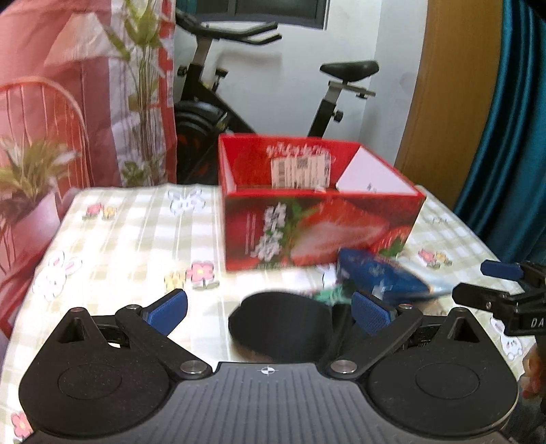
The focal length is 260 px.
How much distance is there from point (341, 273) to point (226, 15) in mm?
1445

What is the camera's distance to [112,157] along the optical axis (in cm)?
60.0

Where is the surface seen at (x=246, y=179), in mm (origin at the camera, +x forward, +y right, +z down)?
(515, -47, -107)

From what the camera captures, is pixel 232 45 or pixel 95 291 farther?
pixel 232 45

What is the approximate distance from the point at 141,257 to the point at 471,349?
0.40m

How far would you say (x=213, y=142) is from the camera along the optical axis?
3.483ft

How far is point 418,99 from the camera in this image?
63.4 cm

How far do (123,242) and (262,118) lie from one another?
1102 millimetres

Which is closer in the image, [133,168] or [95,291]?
[95,291]

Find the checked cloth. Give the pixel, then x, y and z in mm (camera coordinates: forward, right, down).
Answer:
(137, 232), at (401, -229, 2)

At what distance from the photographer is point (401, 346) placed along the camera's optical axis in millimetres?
70

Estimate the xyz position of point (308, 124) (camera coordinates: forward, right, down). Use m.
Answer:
(1.278, 0.208, -0.571)

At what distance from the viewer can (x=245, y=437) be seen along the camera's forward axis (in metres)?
0.04

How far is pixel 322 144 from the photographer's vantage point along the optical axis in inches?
19.63

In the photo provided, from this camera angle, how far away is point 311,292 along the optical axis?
345 millimetres

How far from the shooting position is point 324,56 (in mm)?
1054

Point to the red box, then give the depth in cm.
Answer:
[321, 232], 34.4 cm

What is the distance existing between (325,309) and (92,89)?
0.67 meters
